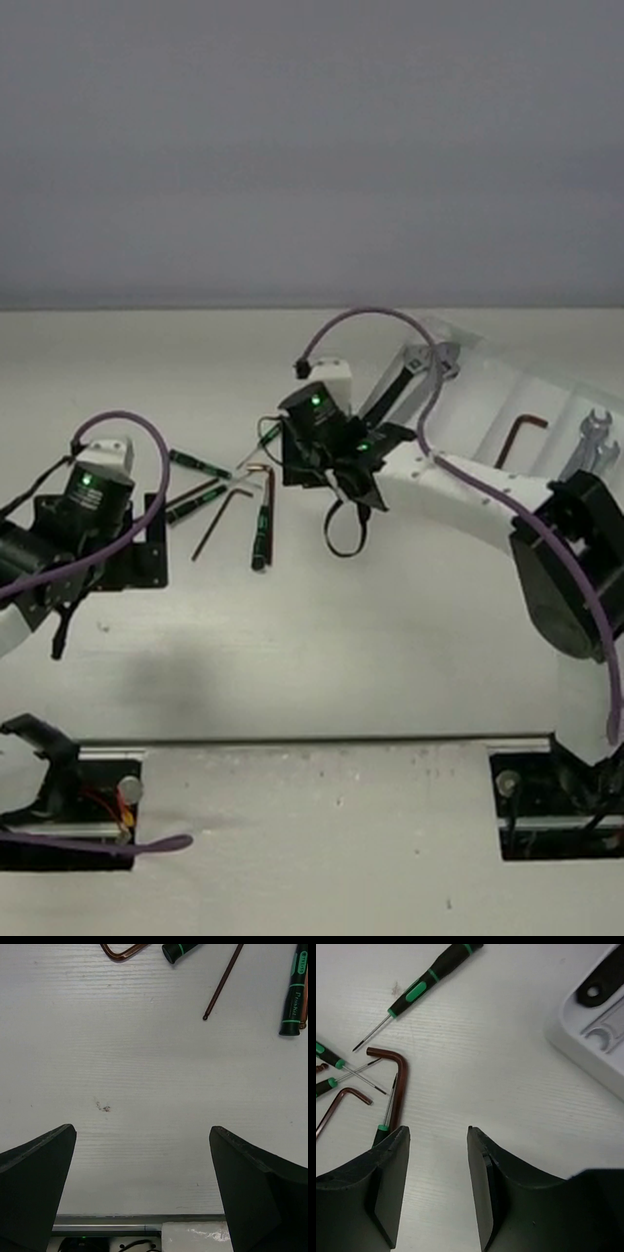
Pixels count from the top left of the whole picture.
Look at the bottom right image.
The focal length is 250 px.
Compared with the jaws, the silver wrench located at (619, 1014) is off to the right.
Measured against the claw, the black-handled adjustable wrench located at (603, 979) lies right.
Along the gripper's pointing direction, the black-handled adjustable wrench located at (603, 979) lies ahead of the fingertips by 11.5 cm.
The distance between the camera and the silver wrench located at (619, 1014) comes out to 19.4 cm.
